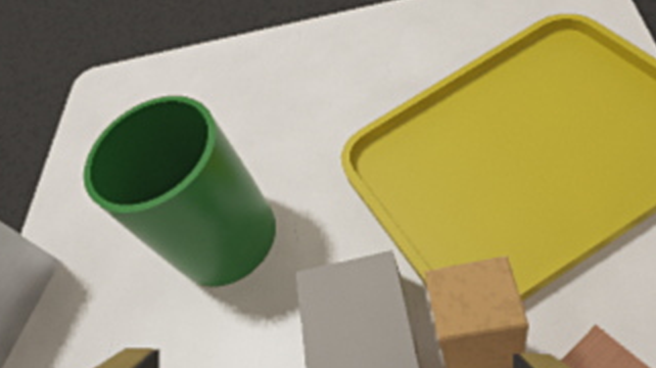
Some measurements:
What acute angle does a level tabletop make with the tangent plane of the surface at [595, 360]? 0°
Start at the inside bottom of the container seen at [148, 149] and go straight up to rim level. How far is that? 7.9 cm
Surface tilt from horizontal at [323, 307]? 0°
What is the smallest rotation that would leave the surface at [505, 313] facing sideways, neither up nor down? 90°
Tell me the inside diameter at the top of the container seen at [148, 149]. 5.6 cm
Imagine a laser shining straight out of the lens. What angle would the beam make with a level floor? 54°
